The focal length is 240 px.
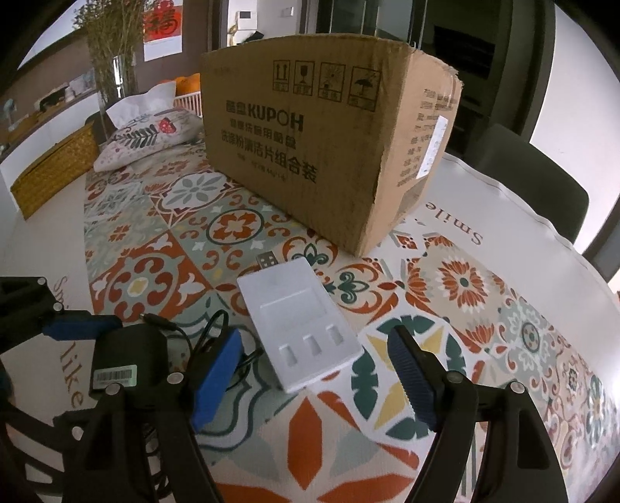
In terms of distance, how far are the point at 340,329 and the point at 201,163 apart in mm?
290

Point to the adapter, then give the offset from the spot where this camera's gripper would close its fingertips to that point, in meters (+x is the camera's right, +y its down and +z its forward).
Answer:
[124,360], offset (-0.100, 0.013, -0.040)

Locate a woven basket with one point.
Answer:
(50, 174)

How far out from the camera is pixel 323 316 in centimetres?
13.2

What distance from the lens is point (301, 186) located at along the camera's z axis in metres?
0.172

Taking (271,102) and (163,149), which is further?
(163,149)

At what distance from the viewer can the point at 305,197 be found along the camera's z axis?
17.6 centimetres

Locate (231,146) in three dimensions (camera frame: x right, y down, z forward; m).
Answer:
(-0.082, -0.120, 0.207)

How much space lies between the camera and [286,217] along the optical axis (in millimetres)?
213

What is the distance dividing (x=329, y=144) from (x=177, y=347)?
6.22 inches

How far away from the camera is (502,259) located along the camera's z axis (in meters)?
0.204

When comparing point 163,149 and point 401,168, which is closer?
point 401,168

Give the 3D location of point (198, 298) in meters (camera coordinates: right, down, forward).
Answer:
(-0.079, 0.022, 0.151)

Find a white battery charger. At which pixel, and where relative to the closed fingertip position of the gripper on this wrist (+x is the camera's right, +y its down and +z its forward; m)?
[302, 325], offset (-0.007, -0.004, -0.002)

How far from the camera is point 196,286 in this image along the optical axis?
15.7cm

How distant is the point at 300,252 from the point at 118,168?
0.375 meters

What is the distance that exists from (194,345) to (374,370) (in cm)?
11.0

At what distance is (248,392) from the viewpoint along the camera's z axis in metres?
0.115

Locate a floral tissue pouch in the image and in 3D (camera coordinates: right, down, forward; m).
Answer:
(151, 135), at (-0.272, -0.220, 0.287)

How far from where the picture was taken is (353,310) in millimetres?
155
